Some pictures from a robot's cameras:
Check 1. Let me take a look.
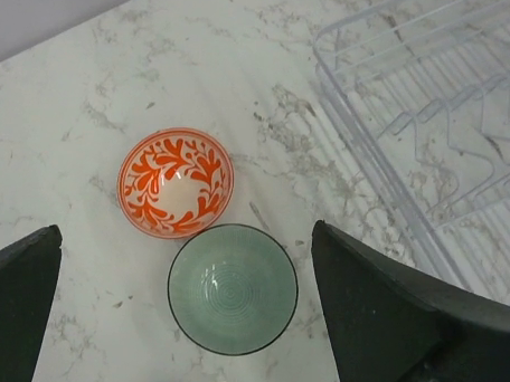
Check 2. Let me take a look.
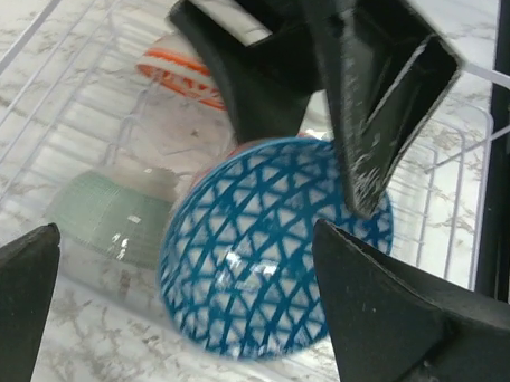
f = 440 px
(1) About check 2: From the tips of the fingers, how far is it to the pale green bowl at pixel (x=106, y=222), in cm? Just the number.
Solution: 13.2
